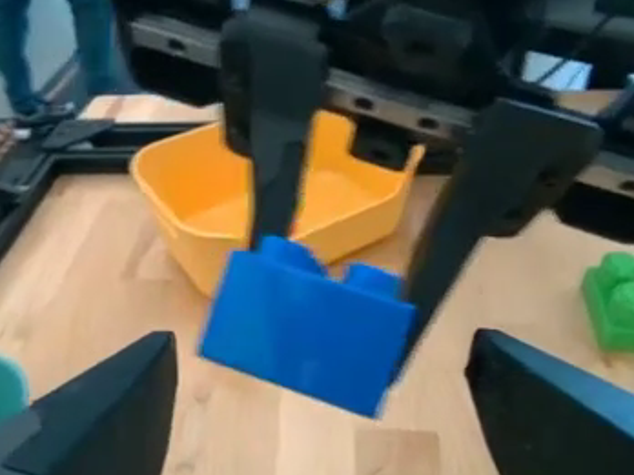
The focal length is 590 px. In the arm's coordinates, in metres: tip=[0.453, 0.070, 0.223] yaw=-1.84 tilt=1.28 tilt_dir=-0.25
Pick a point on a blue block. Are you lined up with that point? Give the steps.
Blue block: at (305, 330)
Where the gripper would land if lowered straight down: below the picture
Error right in the picture ≈ -0.003 m
Error up in the picture ≈ 0.010 m
Picture right, in the arm's axes = (cos(yaw), sin(yaw)) = (cos(-1.84), sin(-1.84)) = (-0.266, -0.964)
Picture up, in the arm's axes = (-sin(yaw), cos(yaw)) = (0.964, -0.266)
Move = error right × picture right + error up × picture up = -0.003 × (-0.266, -0.964) + 0.010 × (0.964, -0.266) = (0.010, 0.000) m
Goal = tip + move = (0.453, 0.070) + (0.010, 0.000) = (0.463, 0.070) m
Length of the move = √(0.010² + 0.000²) = 0.010 m
Lined up (within 0.02 m)? 0.010 < 0.02, so yes
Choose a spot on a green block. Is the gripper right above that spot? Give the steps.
Green block: at (620, 301)
Where the gripper would land if lowered straight down: below the picture
Error right in the picture ≈ 0.201 m
Error up in the picture ≈ 0.211 m
Picture right, in the arm's axes = (cos(yaw), sin(yaw)) = (cos(-1.84), sin(-1.84)) = (-0.266, -0.964)
Picture up, in the arm's axes = (-sin(yaw), cos(yaw)) = (0.964, -0.266)
Move = error right × picture right + error up × picture up = 0.201 × (-0.266, -0.964) + 0.211 × (0.964, -0.266) = (0.150, -0.250) m
Goal = tip + move = (0.453, 0.070) + (0.150, -0.250) = (0.603, -0.180) m
Length of the move = √(0.150² + (-0.250)²) = 0.292 m
Lined up (within 0.02 m)? 0.292 ≥ 0.02, so no
